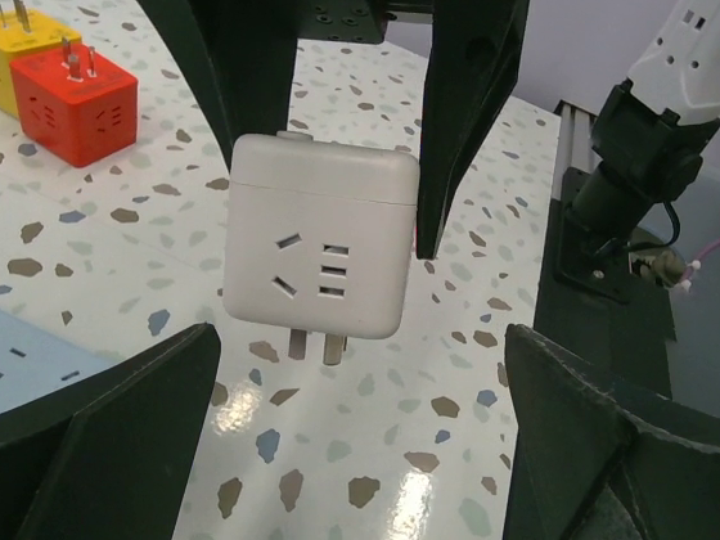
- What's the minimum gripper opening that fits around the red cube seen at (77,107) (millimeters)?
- 86 mm
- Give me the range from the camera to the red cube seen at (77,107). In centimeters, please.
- 34.0 cm
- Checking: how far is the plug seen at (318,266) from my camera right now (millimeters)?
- 150 mm
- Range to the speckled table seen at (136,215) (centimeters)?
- 35.9 cm
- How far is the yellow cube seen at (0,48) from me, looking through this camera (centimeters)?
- 35.1 cm
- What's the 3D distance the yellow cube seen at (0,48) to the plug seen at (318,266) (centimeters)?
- 35.6 cm
